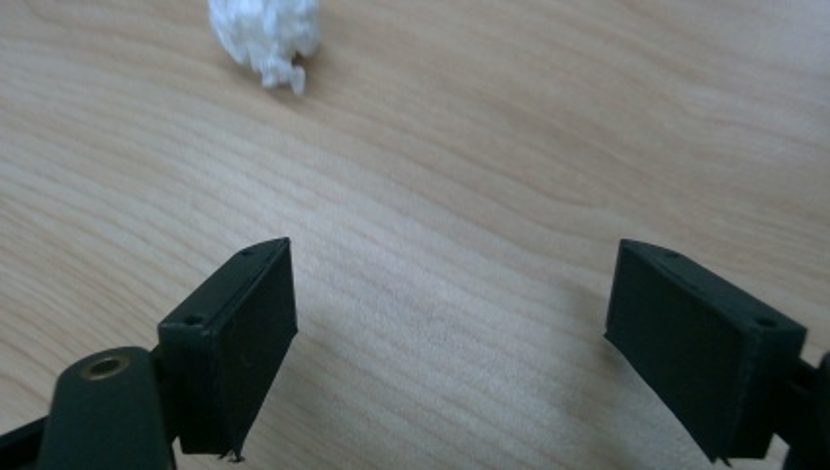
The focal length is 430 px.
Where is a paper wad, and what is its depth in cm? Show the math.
Pixel: (267, 32)
Opposite edges: (224, 47), (316, 47)
Apparent size = 316 - 224 = 92 px
Actual size ~ 3.1 cm
Depth = focal length * actual size / apparent size = 430 * 3.1 / 92 = 14.5 cm
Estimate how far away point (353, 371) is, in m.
0.114
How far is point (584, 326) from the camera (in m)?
0.117
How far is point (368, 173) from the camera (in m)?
0.138
